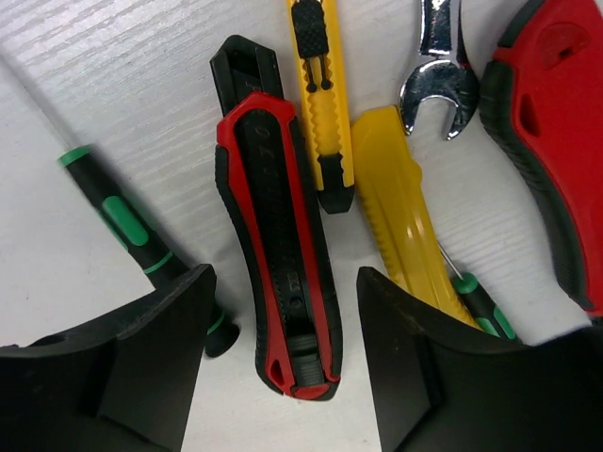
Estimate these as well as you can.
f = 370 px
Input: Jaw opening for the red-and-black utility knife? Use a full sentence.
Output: For the red-and-black utility knife, the width is 30 mm.
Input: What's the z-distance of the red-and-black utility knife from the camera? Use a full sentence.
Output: The camera depth at the red-and-black utility knife is 140 mm.
